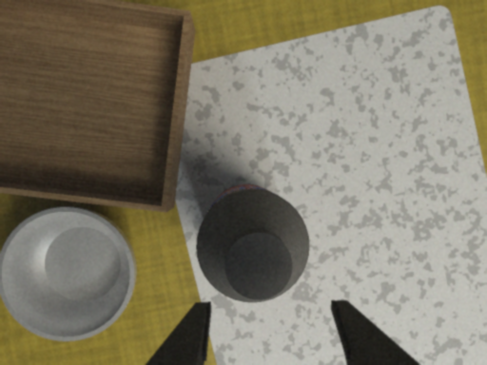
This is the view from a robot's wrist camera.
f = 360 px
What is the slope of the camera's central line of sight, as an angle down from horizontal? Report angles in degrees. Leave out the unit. 87
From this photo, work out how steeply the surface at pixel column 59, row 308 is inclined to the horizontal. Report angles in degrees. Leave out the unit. 47
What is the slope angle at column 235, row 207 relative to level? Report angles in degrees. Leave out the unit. 55
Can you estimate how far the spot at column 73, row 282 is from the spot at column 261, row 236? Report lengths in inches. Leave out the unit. 7.8
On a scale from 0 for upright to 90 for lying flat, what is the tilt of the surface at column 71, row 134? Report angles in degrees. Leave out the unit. 90
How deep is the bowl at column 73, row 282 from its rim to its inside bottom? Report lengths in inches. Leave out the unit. 1.1
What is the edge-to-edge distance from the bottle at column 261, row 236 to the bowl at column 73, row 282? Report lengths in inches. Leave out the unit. 2.1
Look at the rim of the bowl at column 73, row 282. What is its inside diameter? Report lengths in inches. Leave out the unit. 3.6
